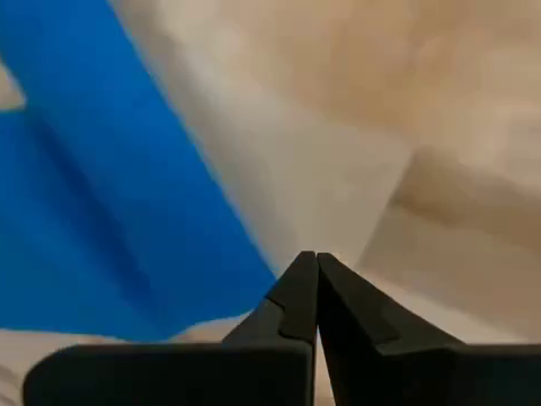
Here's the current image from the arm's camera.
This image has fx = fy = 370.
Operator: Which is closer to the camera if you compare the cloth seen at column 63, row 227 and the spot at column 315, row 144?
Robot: The spot at column 315, row 144
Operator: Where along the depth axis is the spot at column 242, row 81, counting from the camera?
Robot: 11.3 centimetres
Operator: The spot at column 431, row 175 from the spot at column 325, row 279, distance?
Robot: 4.8 centimetres
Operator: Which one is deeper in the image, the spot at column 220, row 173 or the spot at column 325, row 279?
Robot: The spot at column 220, row 173
